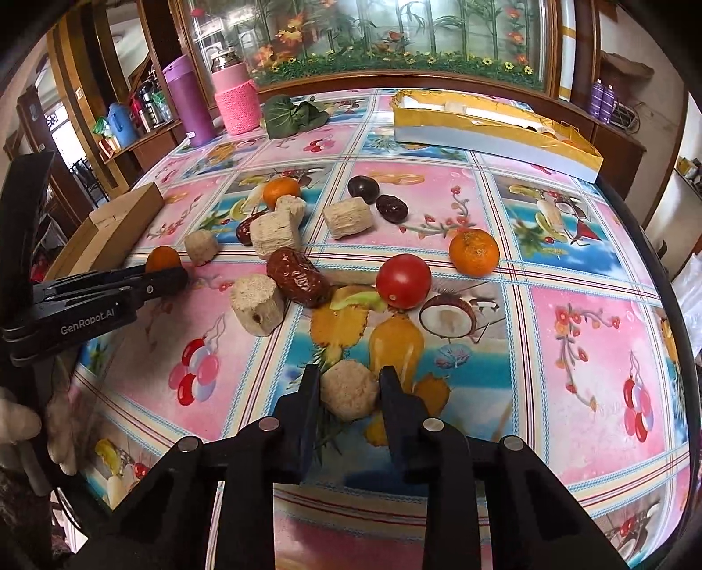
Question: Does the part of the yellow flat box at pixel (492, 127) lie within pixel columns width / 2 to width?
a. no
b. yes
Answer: b

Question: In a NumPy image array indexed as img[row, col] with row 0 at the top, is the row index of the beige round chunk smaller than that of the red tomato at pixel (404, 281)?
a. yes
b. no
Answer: b

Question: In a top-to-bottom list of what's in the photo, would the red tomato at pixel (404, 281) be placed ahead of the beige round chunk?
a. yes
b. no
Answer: a

